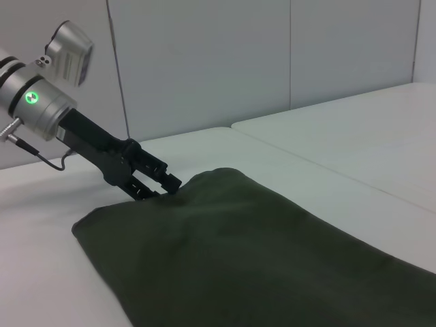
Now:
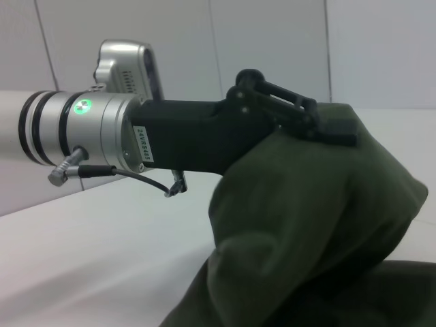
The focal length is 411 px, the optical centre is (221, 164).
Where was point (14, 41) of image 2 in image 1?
out of view
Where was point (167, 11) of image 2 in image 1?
out of view
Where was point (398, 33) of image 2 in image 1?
out of view
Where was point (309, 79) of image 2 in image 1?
[393, 45]
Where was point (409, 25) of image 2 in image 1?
out of view
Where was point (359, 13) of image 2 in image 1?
out of view
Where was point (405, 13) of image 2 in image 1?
out of view
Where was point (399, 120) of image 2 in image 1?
out of view
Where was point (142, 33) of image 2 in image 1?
out of view
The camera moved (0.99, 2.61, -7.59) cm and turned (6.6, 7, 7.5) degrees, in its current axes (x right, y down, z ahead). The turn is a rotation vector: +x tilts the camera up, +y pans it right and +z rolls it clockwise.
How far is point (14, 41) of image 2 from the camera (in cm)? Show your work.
Same point in image 1: out of view, so can't triangulate
Depth ≈ 74.4 cm
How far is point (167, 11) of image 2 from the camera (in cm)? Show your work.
Same point in image 1: out of view, so can't triangulate
Depth ≈ 90.7 cm
